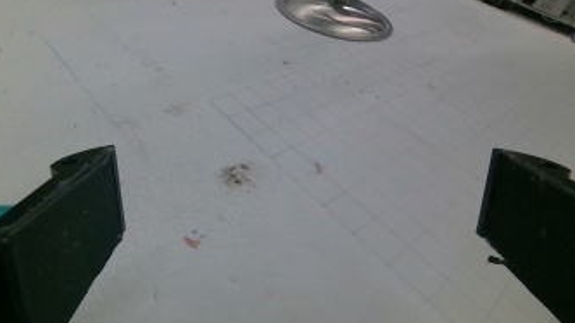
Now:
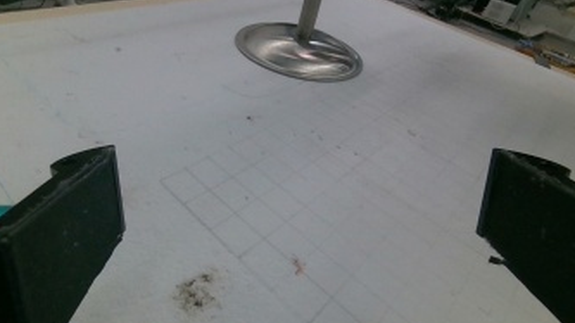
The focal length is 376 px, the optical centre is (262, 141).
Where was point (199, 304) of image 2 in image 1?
[238, 182]
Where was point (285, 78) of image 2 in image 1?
[319, 35]
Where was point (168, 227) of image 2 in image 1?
[215, 131]
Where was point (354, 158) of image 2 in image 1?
[375, 100]
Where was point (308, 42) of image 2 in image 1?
[342, 7]
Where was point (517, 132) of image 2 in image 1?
[535, 95]
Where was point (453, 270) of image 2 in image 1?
[452, 187]
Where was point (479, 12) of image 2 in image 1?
[530, 4]
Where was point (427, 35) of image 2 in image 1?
[460, 10]
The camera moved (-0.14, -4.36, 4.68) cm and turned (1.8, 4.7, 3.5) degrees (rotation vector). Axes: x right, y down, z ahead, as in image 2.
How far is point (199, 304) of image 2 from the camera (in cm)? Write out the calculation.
In image 1: (238, 182)
Lens distortion: small
Without the rotation = (238, 182) rotated by (-1.8, -4.7, -3.5) degrees = (210, 197)
Shift in y = 197 − 304 = -107 px
Pixels from centre = 197 − 141 = 56 px
Depth = (focal length × move down − pixels from centre × move ahead) / shift = (376 × (-4.36) − 56 × 4.68) / (-107) = (-1639.36 − 262.08) / (-107) = -1901.44 / (-107) = 17.8 cm
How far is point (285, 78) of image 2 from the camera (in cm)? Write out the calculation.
In image 1: (319, 35)
Lens distortion: small
Without the rotation = (319, 35) rotated by (-1.8, -4.7, -3.5) degrees = (281, 46)
Shift in y = 46 − 78 = -32 px
Pixels from centre = 46 − 141 = -95 px
Depth = (focal length × move down − pixels from centre × move ahead) / shift = (376 × (-4.36) − (-95) × 4.68) / (-32) = (-1639.36 − (-444.6)) / (-32) = -1194.76 / (-32) = 37.3 cm
